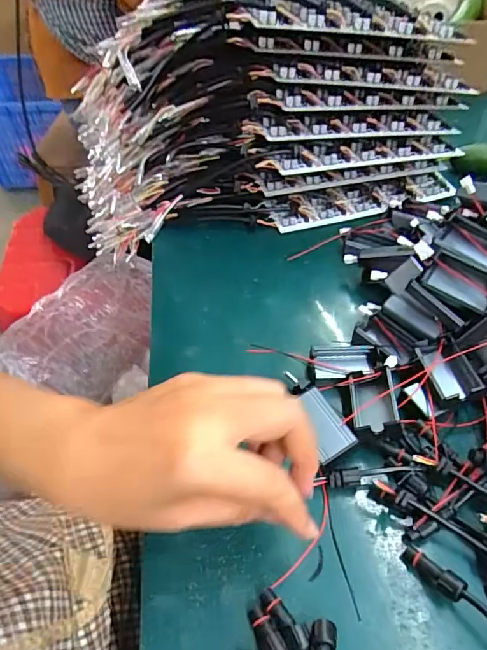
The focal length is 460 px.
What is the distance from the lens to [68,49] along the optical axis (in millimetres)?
937

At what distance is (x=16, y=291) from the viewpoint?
78.4 cm

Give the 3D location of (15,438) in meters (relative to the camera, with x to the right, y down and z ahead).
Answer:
(-0.111, 0.057, 0.229)

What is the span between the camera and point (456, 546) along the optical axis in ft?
0.884

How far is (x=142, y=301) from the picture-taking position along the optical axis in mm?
638

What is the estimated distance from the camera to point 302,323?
0.391 metres

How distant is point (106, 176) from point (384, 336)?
0.317 meters

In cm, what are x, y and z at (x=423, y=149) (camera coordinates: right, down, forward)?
(18.6, -17.7, 48.6)

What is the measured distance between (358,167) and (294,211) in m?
0.078

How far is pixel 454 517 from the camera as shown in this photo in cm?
26.3

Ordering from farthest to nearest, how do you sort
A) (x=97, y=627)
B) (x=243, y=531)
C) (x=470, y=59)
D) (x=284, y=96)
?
(x=470, y=59), (x=284, y=96), (x=97, y=627), (x=243, y=531)

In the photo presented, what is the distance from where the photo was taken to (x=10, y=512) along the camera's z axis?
1.340ft

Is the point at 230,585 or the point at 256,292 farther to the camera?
the point at 256,292

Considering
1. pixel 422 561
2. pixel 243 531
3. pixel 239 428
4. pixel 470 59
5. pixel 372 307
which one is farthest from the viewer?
pixel 470 59

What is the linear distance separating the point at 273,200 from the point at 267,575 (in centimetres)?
35.3

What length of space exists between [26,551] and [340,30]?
18.99 inches

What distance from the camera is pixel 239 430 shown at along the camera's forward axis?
21.7 centimetres

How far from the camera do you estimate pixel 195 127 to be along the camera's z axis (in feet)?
1.495

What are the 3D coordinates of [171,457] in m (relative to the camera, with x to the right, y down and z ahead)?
(-0.031, 0.059, 0.201)

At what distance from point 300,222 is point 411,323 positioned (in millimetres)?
176

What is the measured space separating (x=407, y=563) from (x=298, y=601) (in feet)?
0.229

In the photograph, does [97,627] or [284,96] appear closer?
[97,627]

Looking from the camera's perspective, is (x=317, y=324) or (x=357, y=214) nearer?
(x=317, y=324)
